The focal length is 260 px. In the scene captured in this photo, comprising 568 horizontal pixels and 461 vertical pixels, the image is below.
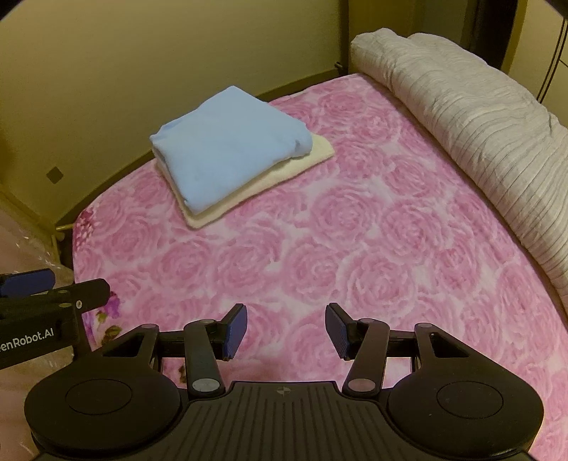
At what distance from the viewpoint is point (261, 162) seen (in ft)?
1.496

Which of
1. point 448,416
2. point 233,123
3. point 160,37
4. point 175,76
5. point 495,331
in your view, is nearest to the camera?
point 448,416

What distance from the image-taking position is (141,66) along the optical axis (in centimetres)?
94.1

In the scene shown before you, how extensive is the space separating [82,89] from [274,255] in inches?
51.11

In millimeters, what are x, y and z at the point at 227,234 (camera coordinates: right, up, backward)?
(-97, 24, -482)

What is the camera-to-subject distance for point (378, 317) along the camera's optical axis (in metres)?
0.391

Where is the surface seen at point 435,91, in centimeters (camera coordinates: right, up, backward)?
(37.1, 37.1, -46.3)

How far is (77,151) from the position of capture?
3.506ft

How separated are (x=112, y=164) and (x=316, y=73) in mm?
1464

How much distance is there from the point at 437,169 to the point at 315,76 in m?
1.455

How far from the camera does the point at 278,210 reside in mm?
498

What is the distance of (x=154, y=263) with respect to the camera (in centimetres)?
46.2

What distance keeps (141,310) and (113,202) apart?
0.968ft

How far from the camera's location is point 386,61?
54.8 centimetres

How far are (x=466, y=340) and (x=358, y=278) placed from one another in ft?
0.760

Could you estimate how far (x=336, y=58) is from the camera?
4.891 ft

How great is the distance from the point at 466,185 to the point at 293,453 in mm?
634

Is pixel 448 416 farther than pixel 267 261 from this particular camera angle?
No

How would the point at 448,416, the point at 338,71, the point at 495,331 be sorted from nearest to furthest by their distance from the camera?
the point at 448,416, the point at 495,331, the point at 338,71

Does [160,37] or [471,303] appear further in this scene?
[160,37]

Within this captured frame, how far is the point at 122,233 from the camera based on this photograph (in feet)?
1.632

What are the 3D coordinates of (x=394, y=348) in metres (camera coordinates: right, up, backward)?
(0.041, -0.036, -0.083)

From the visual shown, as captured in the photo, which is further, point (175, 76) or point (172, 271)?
point (175, 76)
